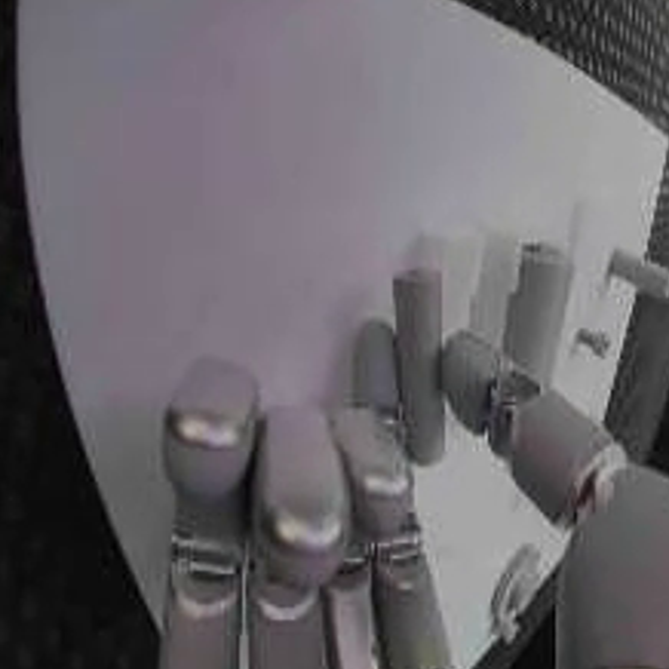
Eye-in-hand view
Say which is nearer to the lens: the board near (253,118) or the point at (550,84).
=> the board near (253,118)
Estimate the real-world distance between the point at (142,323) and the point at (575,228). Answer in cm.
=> 20.2 centimetres
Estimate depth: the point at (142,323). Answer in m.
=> Estimated at 0.098 metres.
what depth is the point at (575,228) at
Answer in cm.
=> Looks like 19.4 centimetres.
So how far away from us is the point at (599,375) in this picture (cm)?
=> The depth is 28.3 centimetres.
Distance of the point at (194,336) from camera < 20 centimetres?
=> yes
